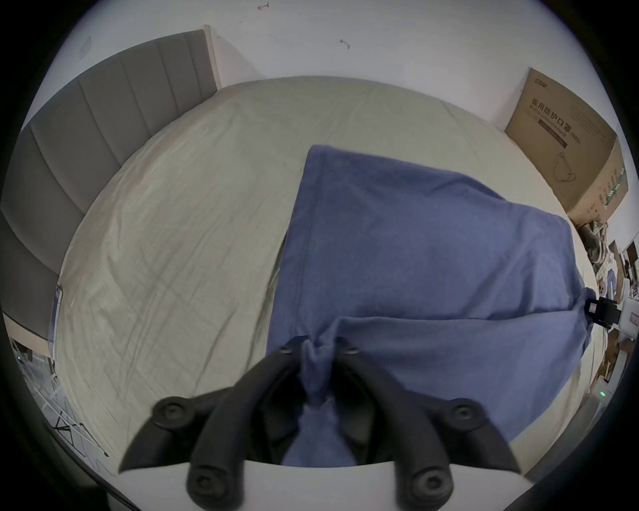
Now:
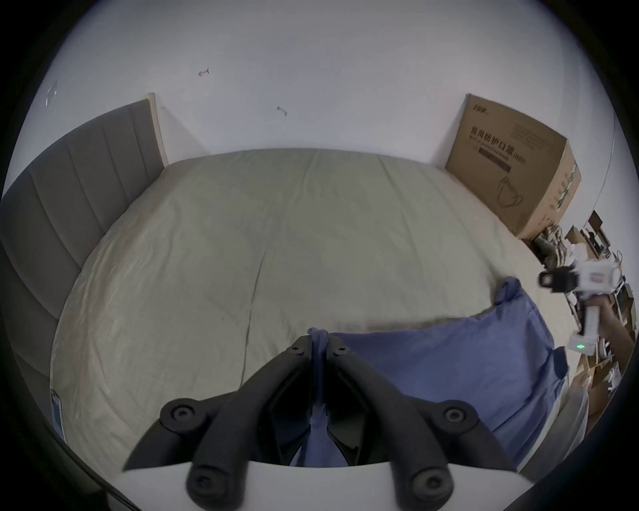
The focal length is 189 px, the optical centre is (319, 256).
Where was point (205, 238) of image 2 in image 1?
[266, 120]
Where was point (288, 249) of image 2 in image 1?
[355, 131]
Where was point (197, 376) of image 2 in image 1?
[233, 218]
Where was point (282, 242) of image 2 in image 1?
[348, 126]
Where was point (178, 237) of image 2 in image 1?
[236, 122]
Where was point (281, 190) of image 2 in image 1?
[345, 99]
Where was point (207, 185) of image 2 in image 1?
[266, 94]
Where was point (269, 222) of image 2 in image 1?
[334, 114]
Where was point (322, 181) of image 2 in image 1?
[385, 100]
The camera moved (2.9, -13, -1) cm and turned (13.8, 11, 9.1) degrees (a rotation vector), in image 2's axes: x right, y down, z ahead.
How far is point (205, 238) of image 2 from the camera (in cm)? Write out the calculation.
Same point in image 1: (266, 120)
Lens distortion: too large to triangulate
Estimated depth ≈ 33.2 cm
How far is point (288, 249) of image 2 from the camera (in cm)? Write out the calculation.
Same point in image 1: (355, 131)
Lens distortion: too large to triangulate
Estimated depth ≈ 32.7 cm
